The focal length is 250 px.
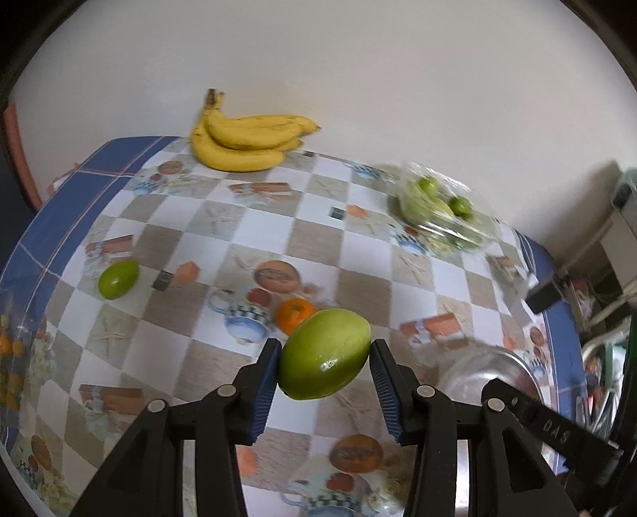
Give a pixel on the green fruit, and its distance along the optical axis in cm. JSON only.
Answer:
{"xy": [325, 353], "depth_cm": 10.0}

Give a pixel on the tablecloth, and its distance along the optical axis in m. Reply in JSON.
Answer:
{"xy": [247, 222], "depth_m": 0.299}

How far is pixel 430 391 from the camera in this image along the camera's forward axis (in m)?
0.071

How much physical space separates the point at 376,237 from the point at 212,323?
23.4 cm

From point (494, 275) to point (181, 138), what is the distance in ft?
2.214

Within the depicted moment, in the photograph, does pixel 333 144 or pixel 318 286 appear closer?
pixel 318 286

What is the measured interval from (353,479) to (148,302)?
27.6 centimetres

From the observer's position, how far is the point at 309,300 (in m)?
0.261

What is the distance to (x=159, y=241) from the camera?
25.8cm

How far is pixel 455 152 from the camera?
375 mm

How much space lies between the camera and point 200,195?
311 millimetres

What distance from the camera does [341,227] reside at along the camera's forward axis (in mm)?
326

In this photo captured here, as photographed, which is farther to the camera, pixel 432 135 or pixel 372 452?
pixel 432 135

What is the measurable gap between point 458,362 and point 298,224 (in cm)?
25.4

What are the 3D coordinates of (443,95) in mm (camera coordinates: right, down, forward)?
(209, -320, 295)

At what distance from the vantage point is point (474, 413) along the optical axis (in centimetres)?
6.2

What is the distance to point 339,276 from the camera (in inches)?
11.17

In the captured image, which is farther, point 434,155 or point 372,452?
point 434,155

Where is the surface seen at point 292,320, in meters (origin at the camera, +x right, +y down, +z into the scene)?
(-0.027, 0.036, 0.214)
